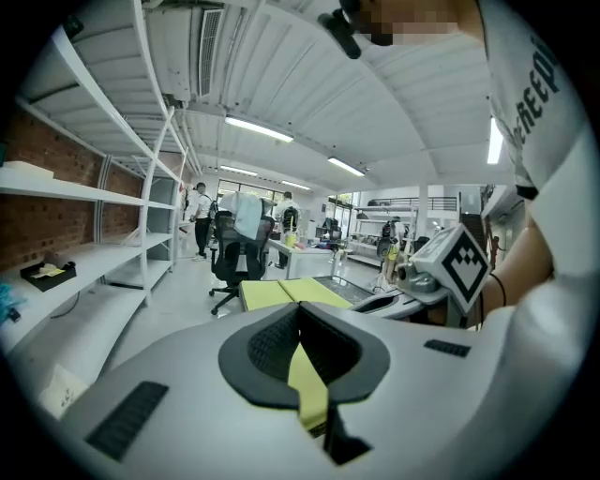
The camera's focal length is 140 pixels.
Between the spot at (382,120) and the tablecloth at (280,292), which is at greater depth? the spot at (382,120)
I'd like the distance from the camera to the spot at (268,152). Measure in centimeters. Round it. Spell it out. three hundred forty-six centimetres
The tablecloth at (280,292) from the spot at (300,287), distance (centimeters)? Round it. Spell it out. eleven centimetres
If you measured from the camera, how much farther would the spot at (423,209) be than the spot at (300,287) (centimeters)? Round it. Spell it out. two hundred thirty-nine centimetres
